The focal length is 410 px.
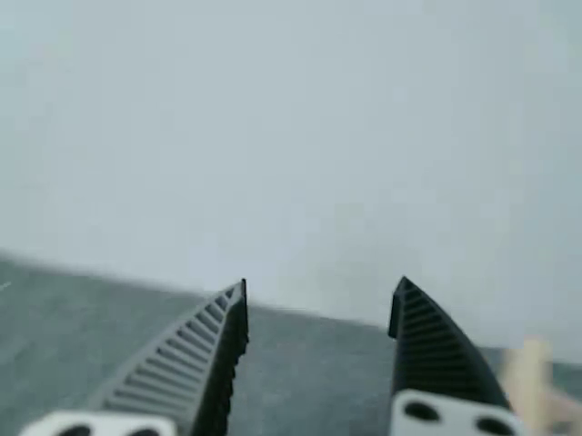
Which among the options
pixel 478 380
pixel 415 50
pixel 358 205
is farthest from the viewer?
pixel 358 205

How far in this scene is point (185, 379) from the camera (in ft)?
0.27

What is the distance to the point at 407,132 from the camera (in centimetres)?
34.5

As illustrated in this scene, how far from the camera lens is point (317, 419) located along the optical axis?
344mm

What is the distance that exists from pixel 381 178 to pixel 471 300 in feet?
0.55

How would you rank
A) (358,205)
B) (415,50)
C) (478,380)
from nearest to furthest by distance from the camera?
1. (478,380)
2. (415,50)
3. (358,205)

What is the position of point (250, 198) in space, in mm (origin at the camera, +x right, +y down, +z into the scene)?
(-38, -21, 397)

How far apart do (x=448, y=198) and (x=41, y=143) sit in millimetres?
386

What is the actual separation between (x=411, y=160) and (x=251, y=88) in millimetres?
150

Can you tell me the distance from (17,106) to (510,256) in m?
0.48

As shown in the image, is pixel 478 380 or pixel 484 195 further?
pixel 484 195

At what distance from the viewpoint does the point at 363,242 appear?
16.02 inches

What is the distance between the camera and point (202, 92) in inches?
13.51

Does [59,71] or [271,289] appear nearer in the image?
[59,71]

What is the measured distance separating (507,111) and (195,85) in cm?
25.2

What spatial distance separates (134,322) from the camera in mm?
416

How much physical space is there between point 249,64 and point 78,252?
305mm

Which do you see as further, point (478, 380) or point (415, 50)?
point (415, 50)

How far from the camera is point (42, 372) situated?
36.1cm

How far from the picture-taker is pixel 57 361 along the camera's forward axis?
0.37 metres

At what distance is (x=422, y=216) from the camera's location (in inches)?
15.17

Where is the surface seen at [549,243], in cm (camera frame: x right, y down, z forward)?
(24.0, 2.2, 38.1)

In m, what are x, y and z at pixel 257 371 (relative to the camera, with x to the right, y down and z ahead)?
(-0.029, 0.139, 0.378)
